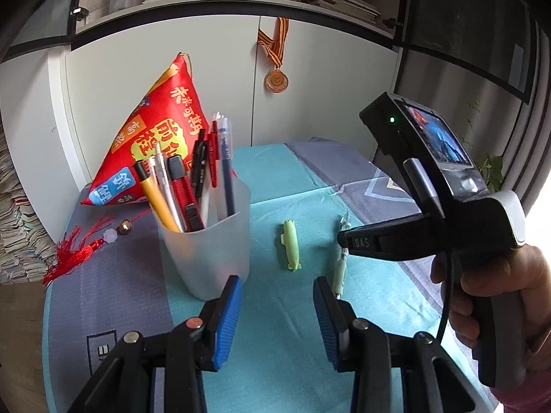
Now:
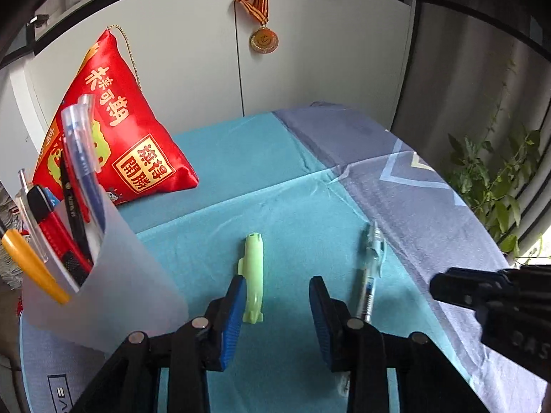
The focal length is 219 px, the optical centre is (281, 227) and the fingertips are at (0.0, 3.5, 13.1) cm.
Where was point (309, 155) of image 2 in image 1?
[315, 177]
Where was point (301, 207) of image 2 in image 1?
[316, 208]
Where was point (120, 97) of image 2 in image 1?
[197, 115]
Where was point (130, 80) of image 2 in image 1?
[198, 103]
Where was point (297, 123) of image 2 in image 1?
[305, 153]
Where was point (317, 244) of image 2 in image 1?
[328, 230]
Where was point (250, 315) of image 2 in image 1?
[292, 265]
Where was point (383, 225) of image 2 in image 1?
[367, 222]
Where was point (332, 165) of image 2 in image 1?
[332, 184]
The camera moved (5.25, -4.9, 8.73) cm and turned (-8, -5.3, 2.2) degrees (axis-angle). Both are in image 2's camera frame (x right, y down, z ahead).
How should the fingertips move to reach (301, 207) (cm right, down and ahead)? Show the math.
Match in image 1: (316, 208)
Lens distortion: small
Without the rotation = (316, 208) rotated by (8, 5.3, -2.2) degrees = (337, 174)
Shift in x = 337 - 301 = 36 px
Pixels from centre = 337 - 281 = 56 px
Depth = (focal length * move right - pixels from centre * move ahead) / shift = (219 * 5.25 - 56 * 8.73) / 36 = (1149.75 - 488.88) / 36 = 660.87 / 36 = 18.4 cm
Right of the camera = (x - centre x) * depth / focal length = (301 - 281) * 18.4 / 219 = 1.7 cm
Down from the camera = (y - centre y) * depth / focal length = (207 - 227) * 18.4 / 219 = -1.7 cm
Offset = (right, down, depth) - fingertips = (1.7, -1.7, 18.4) - (0.0, 3.5, 13.1) = (1.7, -5.2, 5.3) cm
Between the fingers? no
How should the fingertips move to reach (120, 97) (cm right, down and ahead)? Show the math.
Match in image 1: (197, 115)
Lens distortion: too large to triangulate
Depth ~ 12.5 cm
Right of the camera ~ -13.9 cm
Down from the camera ~ -11.2 cm
Offset = (right, down, depth) - fingertips = (-13.9, -11.2, 12.5) - (0.0, 3.5, 13.1) = (-13.9, -14.7, -0.6) cm
Between the fingers? no
